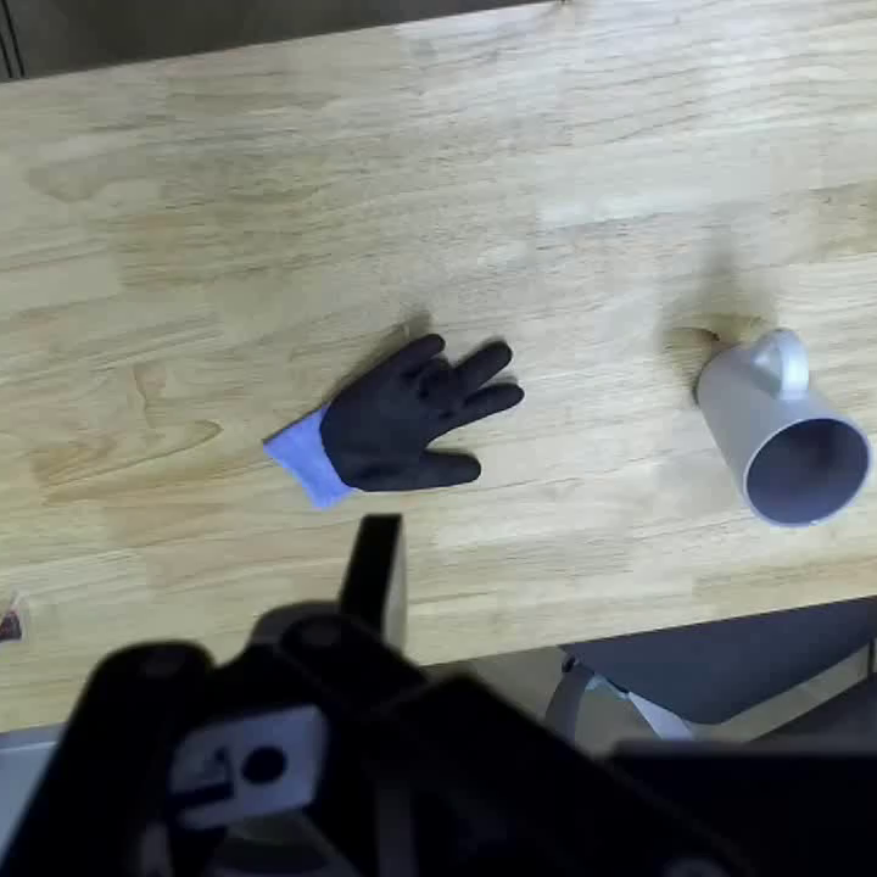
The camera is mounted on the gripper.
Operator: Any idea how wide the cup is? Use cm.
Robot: 7.3 cm.
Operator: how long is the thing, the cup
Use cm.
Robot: 12.8 cm.
